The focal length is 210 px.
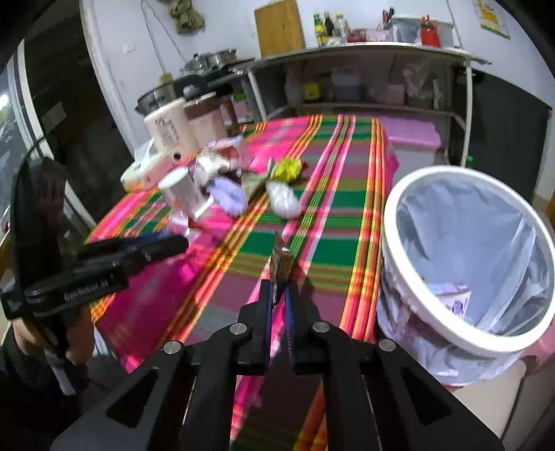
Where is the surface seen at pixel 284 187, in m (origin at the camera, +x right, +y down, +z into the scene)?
(0.010, -0.049, 0.227)

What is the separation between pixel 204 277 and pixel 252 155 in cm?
26.3

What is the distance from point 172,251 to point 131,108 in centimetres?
142.9

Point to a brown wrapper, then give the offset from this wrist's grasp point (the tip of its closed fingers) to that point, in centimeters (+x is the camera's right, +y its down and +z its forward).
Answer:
[280,265], offset (0.2, -1.7, 0.0)

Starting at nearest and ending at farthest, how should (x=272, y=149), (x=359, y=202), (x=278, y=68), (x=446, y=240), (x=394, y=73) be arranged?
(x=359, y=202), (x=446, y=240), (x=272, y=149), (x=394, y=73), (x=278, y=68)

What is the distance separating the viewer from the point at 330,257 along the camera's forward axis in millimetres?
178

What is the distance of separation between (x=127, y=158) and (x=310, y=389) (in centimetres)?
337.8

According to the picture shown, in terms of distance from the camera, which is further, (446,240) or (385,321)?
(446,240)

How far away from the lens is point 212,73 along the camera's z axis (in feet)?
2.900

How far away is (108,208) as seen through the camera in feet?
7.744

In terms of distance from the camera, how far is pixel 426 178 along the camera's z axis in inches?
8.39

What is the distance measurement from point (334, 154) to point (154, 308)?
316mm

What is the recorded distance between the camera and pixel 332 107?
1.080m

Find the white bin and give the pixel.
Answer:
[465,257]

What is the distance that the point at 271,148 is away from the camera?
384 mm

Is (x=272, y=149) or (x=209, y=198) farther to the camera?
(x=272, y=149)

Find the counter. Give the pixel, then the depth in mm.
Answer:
(333, 208), 220 mm

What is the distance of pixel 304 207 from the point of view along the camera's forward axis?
0.767 ft

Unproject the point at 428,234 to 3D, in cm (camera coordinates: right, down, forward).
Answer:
(21.8, 0.1, 24.9)

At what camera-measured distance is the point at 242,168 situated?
308 mm
